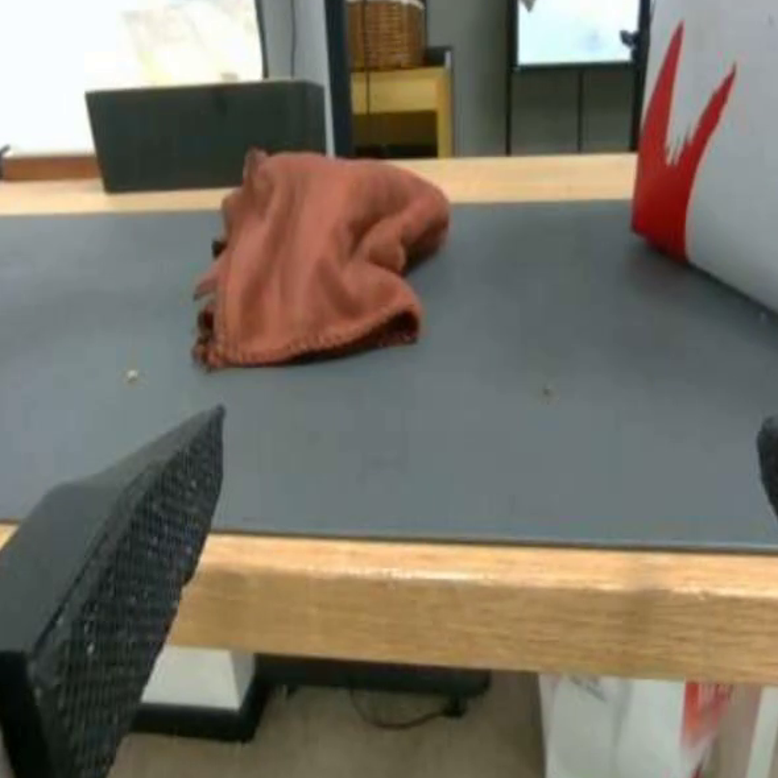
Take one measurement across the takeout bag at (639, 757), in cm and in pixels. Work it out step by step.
Actual size ≈ 22.7 cm
Opposite edges: (544, 751), (702, 761)
Size in the image = sqrt((702 - 544)^2 + (761 - 751)^2) = 158 px
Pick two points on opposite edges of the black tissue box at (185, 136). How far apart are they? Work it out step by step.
Actual size ≈ 23.8 cm
Opposite edges: (94, 142), (324, 129)
Size in the image = sqrt((324 - 94)^2 + (142 - 129)^2) = 230 px
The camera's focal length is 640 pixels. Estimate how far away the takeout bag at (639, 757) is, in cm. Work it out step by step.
Distance = focal length * actual size / size in the image = 640 * 22.7 / 158 = 91.9 cm
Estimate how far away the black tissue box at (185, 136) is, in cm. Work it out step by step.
Distance = focal length * actual size / size in the image = 640 * 23.8 / 230 = 66.2 cm
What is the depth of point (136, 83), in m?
0.662
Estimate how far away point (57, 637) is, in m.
0.073
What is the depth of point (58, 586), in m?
0.077
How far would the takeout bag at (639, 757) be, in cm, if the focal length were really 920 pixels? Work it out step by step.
Distance = focal length * actual size / size in the image = 920 * 22.7 / 158 = 132.2 cm
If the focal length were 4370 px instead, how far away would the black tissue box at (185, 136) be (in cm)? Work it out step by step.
Distance = focal length * actual size / size in the image = 4370 * 23.8 / 230 = 452.2 cm
